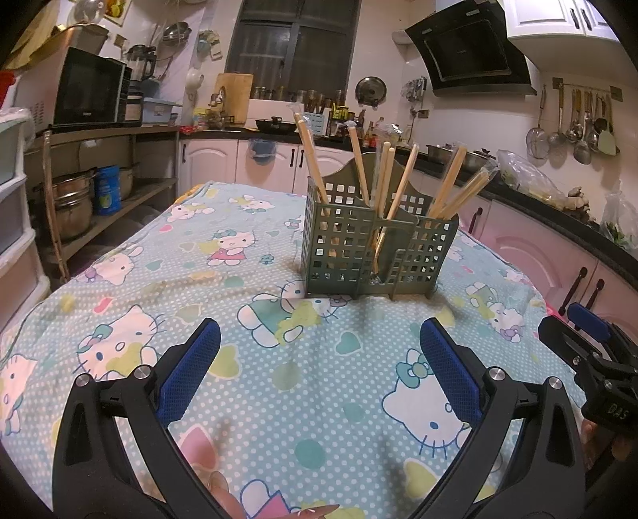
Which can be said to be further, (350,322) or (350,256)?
(350,256)

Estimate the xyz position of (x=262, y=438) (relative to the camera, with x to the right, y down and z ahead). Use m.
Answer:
(-0.035, 0.116, 0.120)

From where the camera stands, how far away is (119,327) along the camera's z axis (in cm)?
16.4

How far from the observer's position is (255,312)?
229mm

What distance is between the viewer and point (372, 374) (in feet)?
0.598

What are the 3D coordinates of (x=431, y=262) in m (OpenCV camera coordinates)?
(0.139, 0.010, 0.282)

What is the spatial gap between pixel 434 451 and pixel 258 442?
12.1 cm

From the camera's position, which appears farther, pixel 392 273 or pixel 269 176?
pixel 269 176

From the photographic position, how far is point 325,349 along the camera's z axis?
0.203 metres

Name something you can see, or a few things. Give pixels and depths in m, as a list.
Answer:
- cartoon-cat tablecloth (279, 359): 0.185 m
- green utensil caddy (375, 243): 0.266 m

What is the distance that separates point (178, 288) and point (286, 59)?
2.381 m

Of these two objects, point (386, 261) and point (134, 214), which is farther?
point (134, 214)

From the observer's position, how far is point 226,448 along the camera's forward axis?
108 mm

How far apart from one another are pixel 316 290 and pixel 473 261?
0.369 metres

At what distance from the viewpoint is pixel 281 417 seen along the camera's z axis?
0.138 metres

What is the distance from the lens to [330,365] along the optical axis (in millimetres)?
186

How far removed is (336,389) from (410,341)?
0.096m

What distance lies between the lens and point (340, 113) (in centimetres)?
189.1
